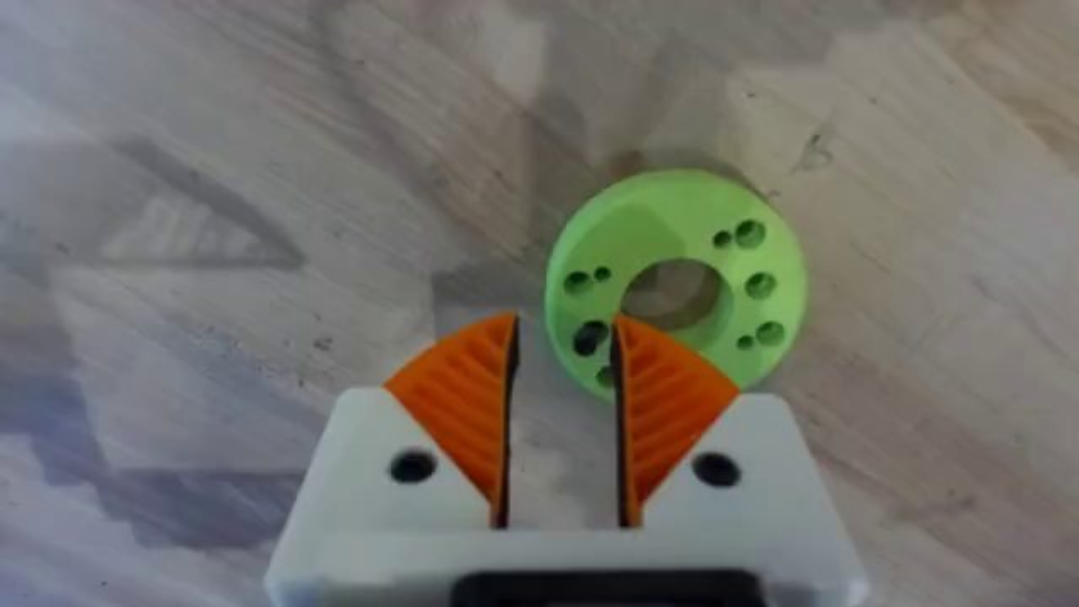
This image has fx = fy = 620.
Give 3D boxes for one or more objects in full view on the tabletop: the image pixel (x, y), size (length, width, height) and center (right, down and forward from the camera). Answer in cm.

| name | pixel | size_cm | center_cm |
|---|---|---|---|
| green plastic ring | [638, 223] | [8.5, 7.5, 2.3] | [4.6, -0.8, 21.0] |

